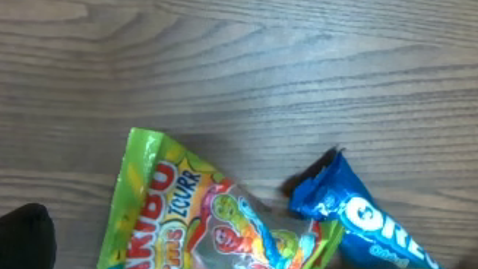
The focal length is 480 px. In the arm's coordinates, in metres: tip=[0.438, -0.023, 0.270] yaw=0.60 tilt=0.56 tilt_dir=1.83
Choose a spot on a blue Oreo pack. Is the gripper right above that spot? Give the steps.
Blue Oreo pack: at (380, 250)
Where the gripper would land: (221, 130)
Error right in the image ≈ 0.116 m
Error up in the image ≈ -0.085 m
Image right, in the arm's axes = (cos(yaw), sin(yaw)) = (cos(0.60), sin(0.60)) = (0.825, 0.565)
Image up, in the arm's axes = (-sin(yaw), cos(yaw)) = (-0.565, 0.825)
Move = error right · image right + error up · image up = 0.116 · (0.825, 0.565) + (-0.085) · (-0.565, 0.825) = (0.144, -0.005) m
New position = tip + move = (0.438, -0.023) + (0.144, -0.005) = (0.582, -0.028) m
Distance to move = √(0.144² + (-0.005)²) = 0.144 m
Lined up (within 0.02 m)? 0.144 ≥ 0.02, so no
